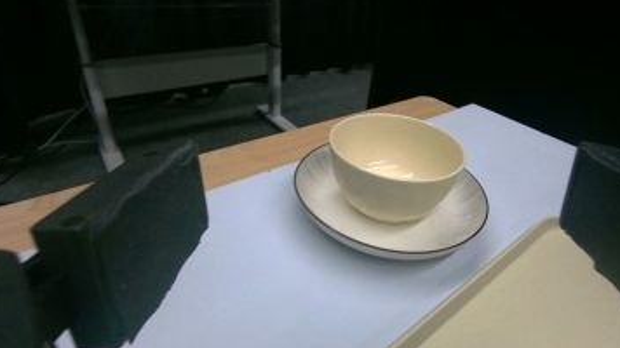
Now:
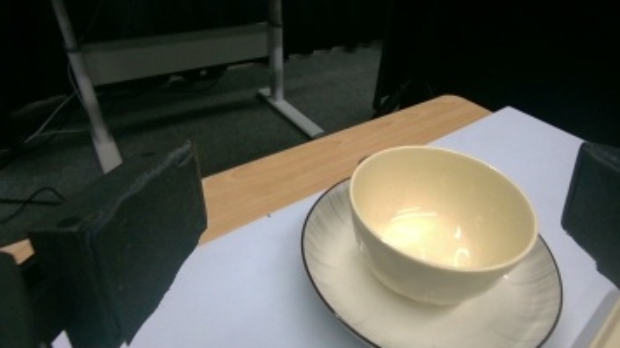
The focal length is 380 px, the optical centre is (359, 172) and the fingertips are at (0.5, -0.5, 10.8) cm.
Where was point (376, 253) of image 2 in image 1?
[350, 181]
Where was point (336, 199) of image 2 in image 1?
[322, 156]
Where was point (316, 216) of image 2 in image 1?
[305, 166]
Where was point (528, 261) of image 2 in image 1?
[460, 185]
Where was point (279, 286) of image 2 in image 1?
[277, 214]
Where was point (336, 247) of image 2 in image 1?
[321, 190]
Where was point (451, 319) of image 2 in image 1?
[410, 233]
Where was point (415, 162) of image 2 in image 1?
[382, 126]
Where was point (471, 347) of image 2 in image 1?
[423, 245]
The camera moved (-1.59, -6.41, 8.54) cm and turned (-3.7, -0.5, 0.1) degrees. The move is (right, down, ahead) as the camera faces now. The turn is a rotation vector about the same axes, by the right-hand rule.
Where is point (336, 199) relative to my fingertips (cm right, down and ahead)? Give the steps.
Same point in image 1: (322, 156)
Lens distortion: small
With the camera's turn undone = (322, 156) rotated by (3.7, 0.5, -0.1) degrees = (325, 131)
Shift in y = 131 - 199 = -68 px
Pixels from centre = 131 - 172 = -41 px
Depth = (focal length · move down - pixels from centre · move ahead) / shift = (380 · (-6.41) - (-41) · 8.54) / (-68) = (-2435.8 - (-350.14)) / (-68) = -2085.66 / (-68) = 30.7 cm
Right of the camera = (x - centre x) · depth / focal length = (336 - 359) · 30.7 / 380 = -1.9 cm
Down from the camera = (y - centre y) · depth / focal length = (199 - 172) · 30.7 / 380 = 2.2 cm
Offset = (right, down, depth) - fingertips = (-1.9, 2.2, 30.7) - (0.5, -0.5, 10.8) = (-2.4, 2.7, 19.9) cm
If I closed now, would that point be between the fingertips? no
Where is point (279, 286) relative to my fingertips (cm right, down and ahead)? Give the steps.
Same point in image 1: (277, 214)
Lens distortion: small
With the camera's turn undone = (277, 214) rotated by (3.7, 0.5, -0.1) degrees = (281, 189)
Shift in y = 189 - 286 = -97 px
Pixels from centre = 189 - 172 = 17 px
Depth = (focal length · move down - pixels from centre · move ahead) / shift = (380 · (-6.41) - 17 · 8.54) / (-97) = (-2435.8 - 145.18) / (-97) = -2580.98 / (-97) = 26.6 cm
Right of the camera = (x - centre x) · depth / focal length = (279 - 359) · 26.6 / 380 = -5.6 cm
Down from the camera = (y - centre y) · depth / focal length = (286 - 172) · 26.6 / 380 = 8.0 cm
Offset = (right, down, depth) - fingertips = (-5.6, 8.0, 26.6) - (0.5, -0.5, 10.8) = (-6.1, 8.5, 15.8) cm
If I closed now, would that point be between the fingertips? no
